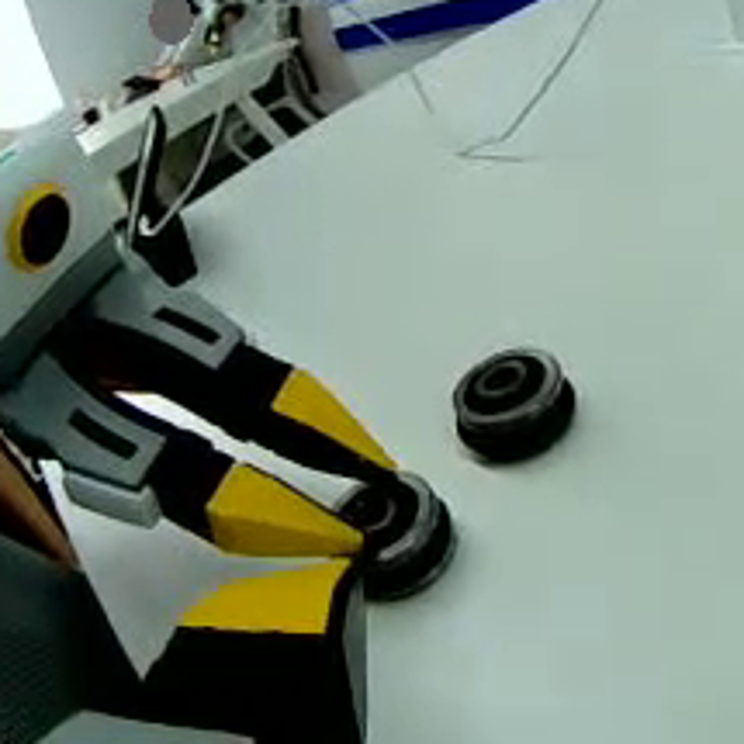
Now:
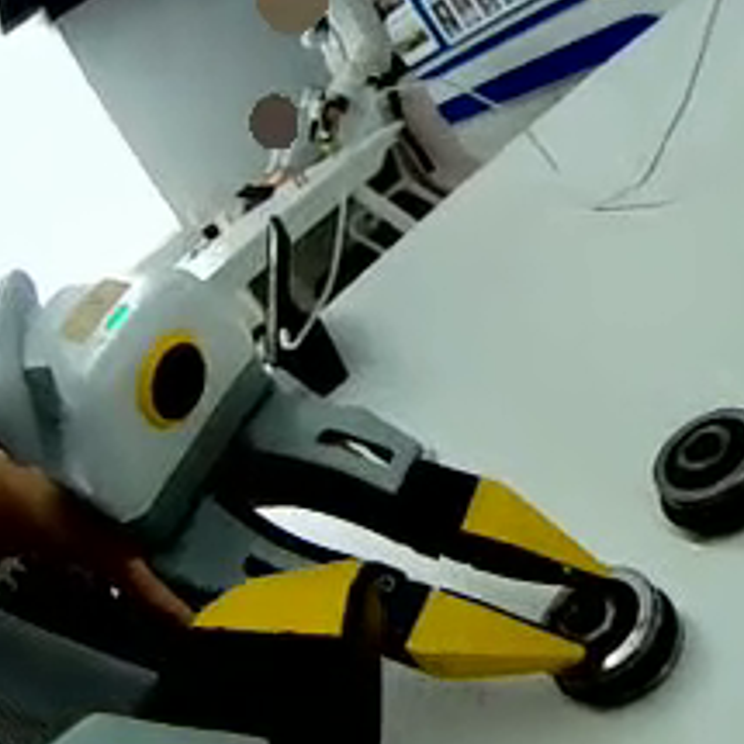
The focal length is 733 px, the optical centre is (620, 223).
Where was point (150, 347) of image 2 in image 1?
[27, 192]
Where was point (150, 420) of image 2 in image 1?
[14, 260]
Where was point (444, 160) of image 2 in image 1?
[329, 84]
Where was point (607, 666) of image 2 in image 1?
[381, 558]
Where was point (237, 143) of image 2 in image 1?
[132, 31]
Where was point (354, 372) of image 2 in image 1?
[202, 269]
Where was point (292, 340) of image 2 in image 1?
[150, 228]
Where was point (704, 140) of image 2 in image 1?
[574, 108]
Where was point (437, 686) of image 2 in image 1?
[226, 561]
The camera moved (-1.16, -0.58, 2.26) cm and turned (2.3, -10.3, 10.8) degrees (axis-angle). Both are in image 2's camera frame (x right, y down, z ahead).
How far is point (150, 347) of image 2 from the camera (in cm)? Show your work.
Same point in image 1: (27, 192)
Lens distortion: too large to triangulate
Depth by eye ≈ 16.1 cm
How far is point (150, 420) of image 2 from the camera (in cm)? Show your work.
Same point in image 1: (14, 260)
Lens distortion: too large to triangulate
Depth by eye ≈ 16.0 cm
